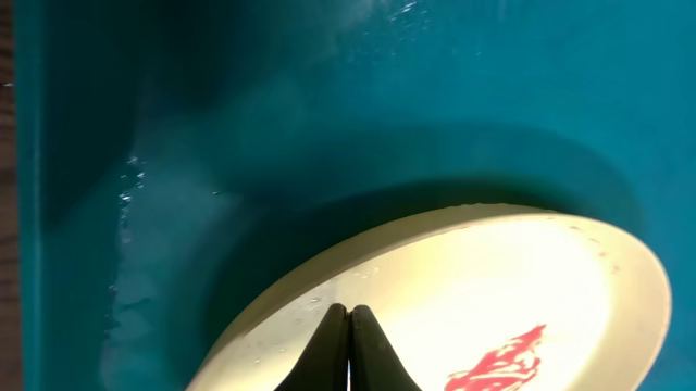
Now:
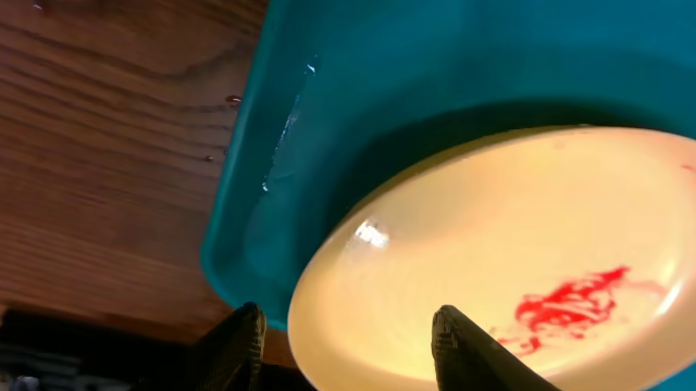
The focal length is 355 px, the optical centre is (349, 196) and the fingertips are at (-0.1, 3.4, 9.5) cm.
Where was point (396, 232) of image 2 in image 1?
[286, 345]
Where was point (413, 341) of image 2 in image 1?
out of view
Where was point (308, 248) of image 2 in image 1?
[186, 372]
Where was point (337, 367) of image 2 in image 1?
out of view
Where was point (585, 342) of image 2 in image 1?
out of view
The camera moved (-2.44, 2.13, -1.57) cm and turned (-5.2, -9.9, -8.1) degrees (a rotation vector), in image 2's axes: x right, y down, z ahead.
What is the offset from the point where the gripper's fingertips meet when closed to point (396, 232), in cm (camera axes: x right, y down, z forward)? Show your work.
In image 1: (286, 345)
Lens distortion: small
Corrected for the turn = (286, 345) rotated by (5.2, 9.9, 8.1) degrees = (332, 300)
Disparity in y = 300 - 232 = 68 px
Pixels from centre = 300 - 196 = 104 px
Depth = (focal length · move down - pixels from centre · move ahead) / disparity = (355 · 2.13 - 104 · (-1.57)) / 68 = (756.15 - (-163.28)) / 68 = 919.43 / 68 = 13.5 cm
Right of the camera = (x - centre x) · depth / focal length = (396 - 349) · 13.5 / 355 = 1.8 cm
Down from the camera = (y - centre y) · depth / focal length = (232 - 196) · 13.5 / 355 = 1.4 cm
Offset = (right, down, depth) - fingertips = (1.8, 1.4, 13.5) - (-0.1, 3.4, 9.5) = (1.9, -2.0, 4.0) cm
If I closed now, would that point be between the fingertips? no
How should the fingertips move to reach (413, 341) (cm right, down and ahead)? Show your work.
In image 1: out of view, so can't triangulate
Estimated depth ≈ 17.9 cm
Right of the camera = (x - centre x) · depth / focal length = (413 - 349) · 17.9 / 355 = 3.2 cm
Down from the camera = (y - centre y) · depth / focal length = (341 - 196) · 17.9 / 355 = 7.3 cm
Offset = (right, down, depth) - fingertips = (3.2, 7.3, 17.9) - (-0.1, 3.4, 9.5) = (3.3, 3.9, 8.4) cm
If I closed now, would that point be between the fingertips? no
